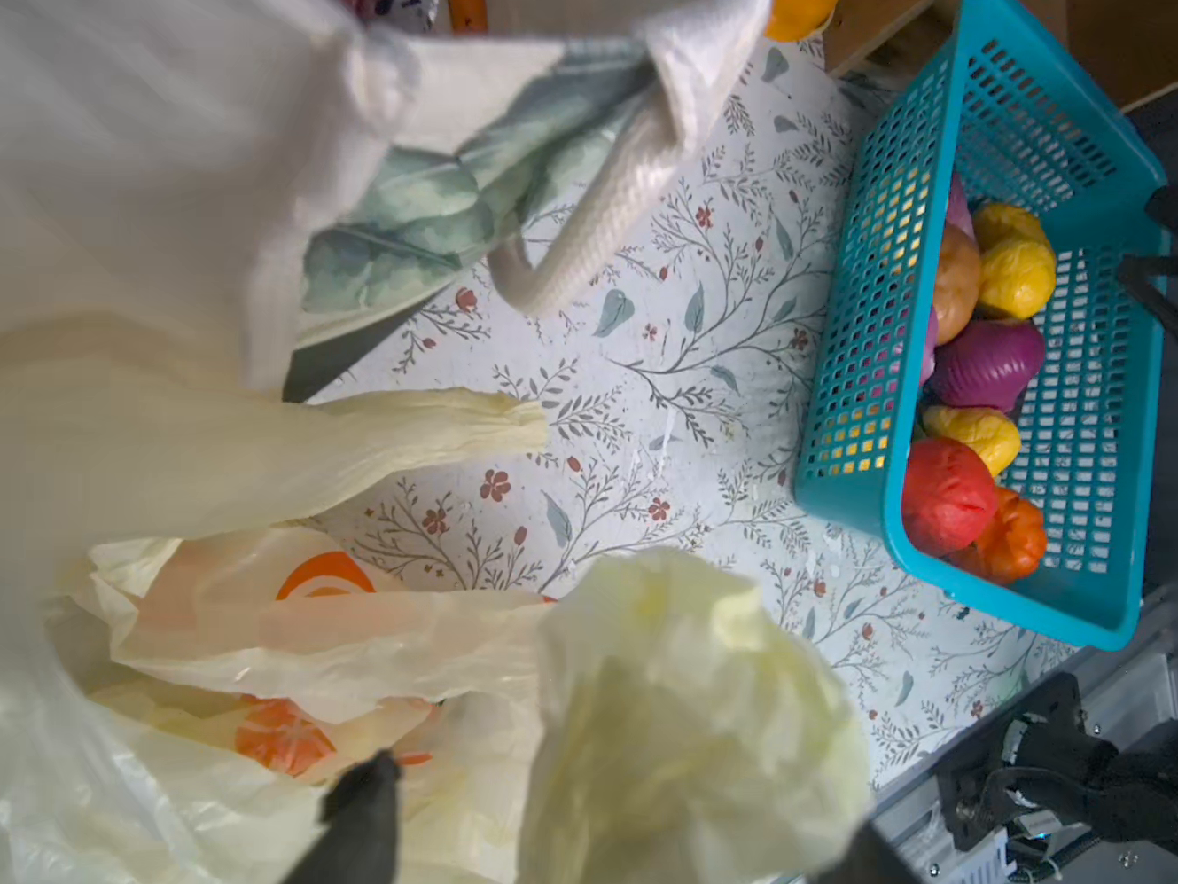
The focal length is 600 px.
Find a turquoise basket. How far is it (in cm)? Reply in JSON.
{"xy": [1003, 113], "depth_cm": 43.1}
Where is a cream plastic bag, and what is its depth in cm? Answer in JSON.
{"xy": [11, 840], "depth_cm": 13.0}
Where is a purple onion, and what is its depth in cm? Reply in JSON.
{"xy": [992, 360], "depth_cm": 42.3}
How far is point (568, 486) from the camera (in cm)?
34.2
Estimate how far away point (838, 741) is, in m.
0.073
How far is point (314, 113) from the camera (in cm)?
6.6
